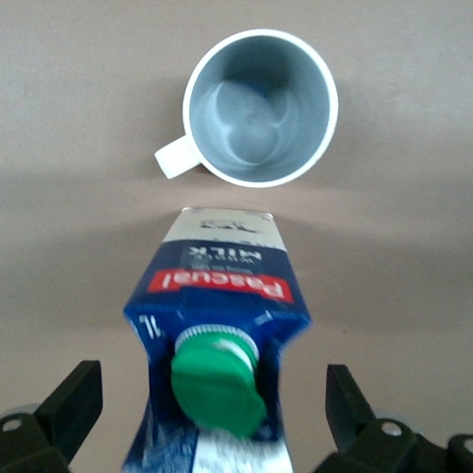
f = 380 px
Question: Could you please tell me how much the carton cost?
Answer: Sorry, I can't tell its price from the photo.

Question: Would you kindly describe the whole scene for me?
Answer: A white mug and a blue Pascual milk carton with a green cap are on a plain greyish-beige surface, seen from above. The mug looks empty, and its handle points to the lower left. Two black gripper fingers are visible at the bottom corners.

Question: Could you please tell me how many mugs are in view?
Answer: There is one mug in view.

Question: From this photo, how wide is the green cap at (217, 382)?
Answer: 1.3in

